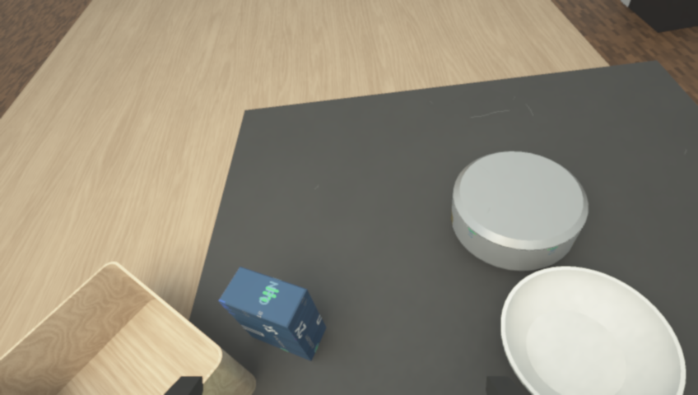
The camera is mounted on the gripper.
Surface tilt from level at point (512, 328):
52 deg
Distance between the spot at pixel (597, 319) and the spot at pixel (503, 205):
8.6 centimeters
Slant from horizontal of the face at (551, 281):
61 deg
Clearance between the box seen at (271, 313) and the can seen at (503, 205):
11.1 centimeters
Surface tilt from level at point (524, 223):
0 deg
